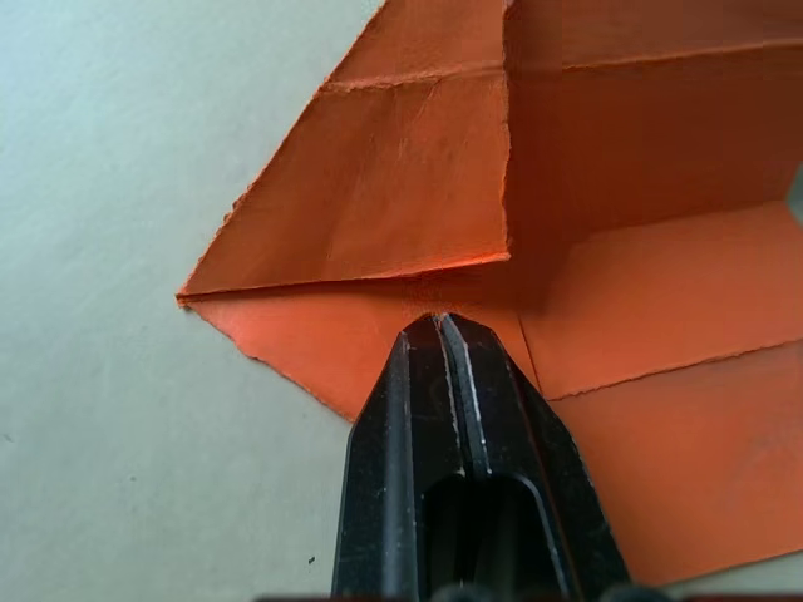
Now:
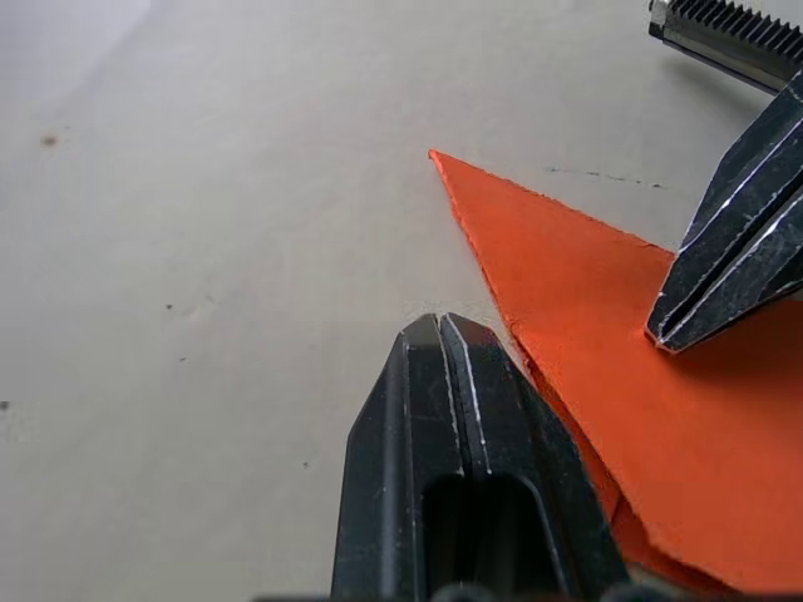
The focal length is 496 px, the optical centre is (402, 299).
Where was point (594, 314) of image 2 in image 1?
hidden
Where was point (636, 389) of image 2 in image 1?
hidden
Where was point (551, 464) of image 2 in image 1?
on the gripper
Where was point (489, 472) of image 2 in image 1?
on the gripper
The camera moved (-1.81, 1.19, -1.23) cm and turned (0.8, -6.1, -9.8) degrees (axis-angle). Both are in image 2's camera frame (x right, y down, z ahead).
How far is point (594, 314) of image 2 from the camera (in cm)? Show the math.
In image 1: hidden, so can't triangulate
Depth ≈ 10.5 cm
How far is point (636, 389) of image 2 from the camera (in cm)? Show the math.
In image 1: hidden, so can't triangulate
Depth ≈ 9.5 cm
